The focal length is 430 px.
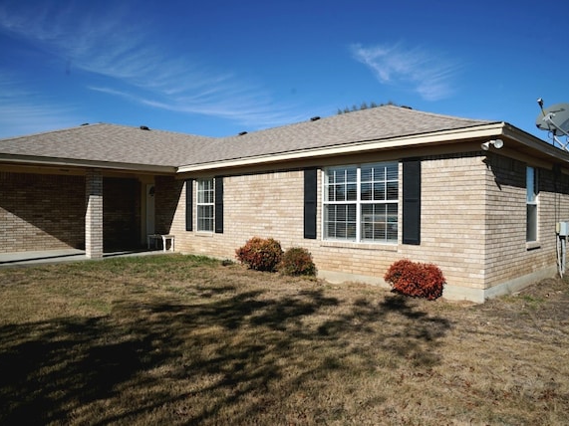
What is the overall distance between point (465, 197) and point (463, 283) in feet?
5.09

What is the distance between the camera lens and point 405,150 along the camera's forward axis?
8.54 meters

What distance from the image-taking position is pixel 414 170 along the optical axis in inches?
329

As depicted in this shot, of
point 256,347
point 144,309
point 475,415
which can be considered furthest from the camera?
point 144,309

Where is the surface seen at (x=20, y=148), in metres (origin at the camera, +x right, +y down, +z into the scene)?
(-7.09, -1.73, 11.76)

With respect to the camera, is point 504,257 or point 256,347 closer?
point 256,347

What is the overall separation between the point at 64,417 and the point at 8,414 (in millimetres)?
454

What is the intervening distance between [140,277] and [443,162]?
280 inches

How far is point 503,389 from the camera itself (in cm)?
405

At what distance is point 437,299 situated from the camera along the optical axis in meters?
7.78

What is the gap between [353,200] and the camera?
9514 millimetres

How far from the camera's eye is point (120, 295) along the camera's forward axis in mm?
8061

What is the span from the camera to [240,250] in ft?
37.3

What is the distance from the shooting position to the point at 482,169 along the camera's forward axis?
752cm

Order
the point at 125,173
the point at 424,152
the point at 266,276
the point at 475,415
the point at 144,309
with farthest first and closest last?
the point at 125,173 → the point at 266,276 → the point at 424,152 → the point at 144,309 → the point at 475,415

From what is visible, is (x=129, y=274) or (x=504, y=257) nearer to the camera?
(x=504, y=257)

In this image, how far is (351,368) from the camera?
14.9 ft

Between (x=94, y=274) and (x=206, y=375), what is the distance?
23.5 feet

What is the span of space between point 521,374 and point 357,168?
228 inches

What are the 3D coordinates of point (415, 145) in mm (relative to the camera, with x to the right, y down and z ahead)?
(2514, -1295, 8203)

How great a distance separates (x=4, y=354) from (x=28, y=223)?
11560 mm

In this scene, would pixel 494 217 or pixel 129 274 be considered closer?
pixel 494 217

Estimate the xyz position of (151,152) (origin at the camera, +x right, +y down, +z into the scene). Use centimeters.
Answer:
(-464, -212, 1523)
